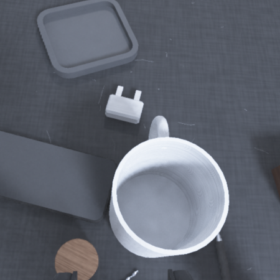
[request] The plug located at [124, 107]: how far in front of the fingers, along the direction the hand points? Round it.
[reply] 24 centimeters
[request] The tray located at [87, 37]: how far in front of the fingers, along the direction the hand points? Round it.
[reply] 29 centimeters
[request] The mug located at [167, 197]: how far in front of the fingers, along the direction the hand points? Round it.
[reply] 20 centimeters
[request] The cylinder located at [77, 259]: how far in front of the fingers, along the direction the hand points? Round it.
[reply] 12 centimeters
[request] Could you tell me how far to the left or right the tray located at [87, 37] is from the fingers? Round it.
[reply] left: 4 centimeters
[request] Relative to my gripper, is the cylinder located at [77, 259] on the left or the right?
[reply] left
